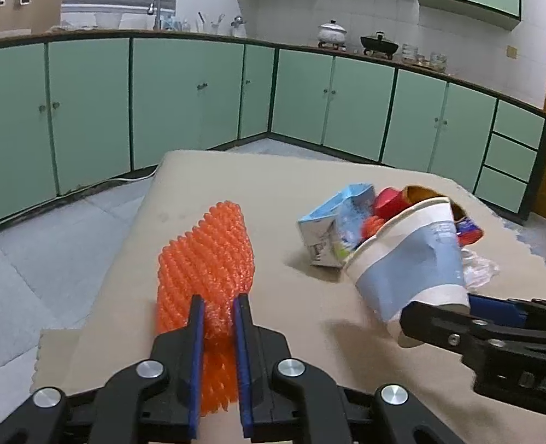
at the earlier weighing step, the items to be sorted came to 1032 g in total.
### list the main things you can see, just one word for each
table, cabinets, packets, gripper

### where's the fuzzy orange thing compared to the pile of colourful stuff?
it's to the left of the pile.

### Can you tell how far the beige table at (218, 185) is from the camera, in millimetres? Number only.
448

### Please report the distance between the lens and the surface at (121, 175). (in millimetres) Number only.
1549

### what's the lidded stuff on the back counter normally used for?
it's normally used for cooking food.

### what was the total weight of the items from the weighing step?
the items weighed 1032 g in total.

